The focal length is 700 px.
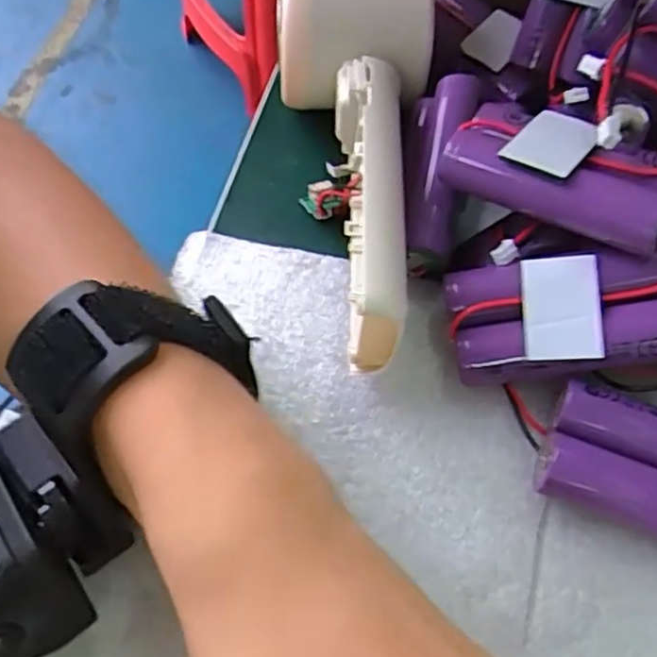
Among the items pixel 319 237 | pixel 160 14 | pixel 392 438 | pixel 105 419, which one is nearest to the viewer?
pixel 105 419

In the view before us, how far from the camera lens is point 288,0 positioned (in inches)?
10.02

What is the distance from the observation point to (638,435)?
200 mm

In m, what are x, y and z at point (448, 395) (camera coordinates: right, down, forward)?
(0.038, 0.021, 0.221)

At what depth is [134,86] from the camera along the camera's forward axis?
1352 millimetres

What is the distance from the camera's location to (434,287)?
0.791 feet

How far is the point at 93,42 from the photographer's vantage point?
1322 millimetres

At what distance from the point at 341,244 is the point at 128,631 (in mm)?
137

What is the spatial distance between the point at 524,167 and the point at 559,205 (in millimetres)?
15

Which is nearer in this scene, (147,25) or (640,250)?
(640,250)

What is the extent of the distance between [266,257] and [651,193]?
12.7cm

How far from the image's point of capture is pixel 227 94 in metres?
1.265

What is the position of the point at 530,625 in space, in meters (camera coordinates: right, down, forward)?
(0.055, 0.080, 0.193)

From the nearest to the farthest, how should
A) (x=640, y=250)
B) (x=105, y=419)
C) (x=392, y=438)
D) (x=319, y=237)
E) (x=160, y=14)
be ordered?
(x=105, y=419) → (x=640, y=250) → (x=392, y=438) → (x=319, y=237) → (x=160, y=14)

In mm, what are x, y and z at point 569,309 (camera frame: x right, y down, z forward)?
(70, -6, 200)

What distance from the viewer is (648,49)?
0.209 metres

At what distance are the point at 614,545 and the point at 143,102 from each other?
1.345 metres

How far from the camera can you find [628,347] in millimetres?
198

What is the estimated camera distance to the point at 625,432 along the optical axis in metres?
0.200

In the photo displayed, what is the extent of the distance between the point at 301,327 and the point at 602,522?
4.30 inches

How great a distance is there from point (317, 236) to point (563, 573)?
13.5 centimetres

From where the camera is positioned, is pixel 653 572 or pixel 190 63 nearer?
pixel 653 572

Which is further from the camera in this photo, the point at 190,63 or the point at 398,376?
the point at 190,63
